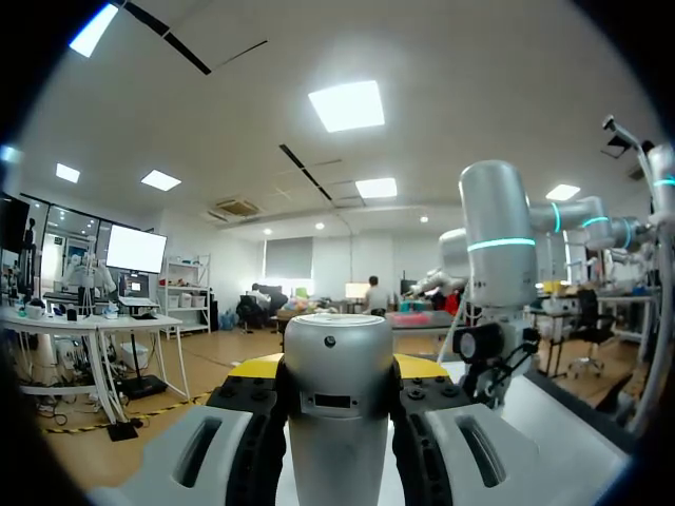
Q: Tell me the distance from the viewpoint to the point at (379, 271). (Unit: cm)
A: Somewhere near 502.4 centimetres.
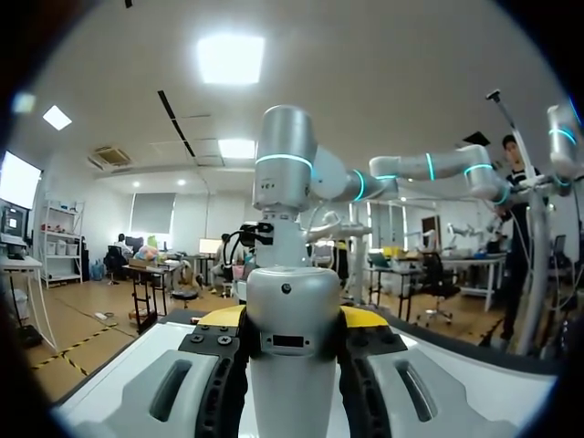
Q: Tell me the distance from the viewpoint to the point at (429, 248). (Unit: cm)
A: Somewhere near 435.3 centimetres.
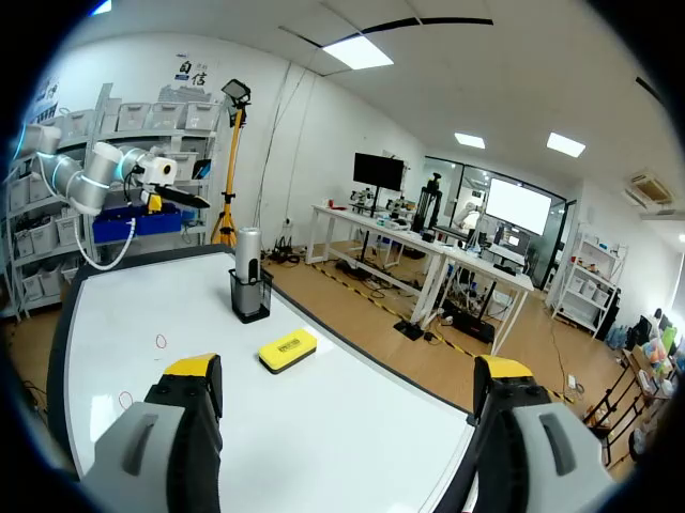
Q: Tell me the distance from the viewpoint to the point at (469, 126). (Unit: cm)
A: Somewhere near 303.5 centimetres.
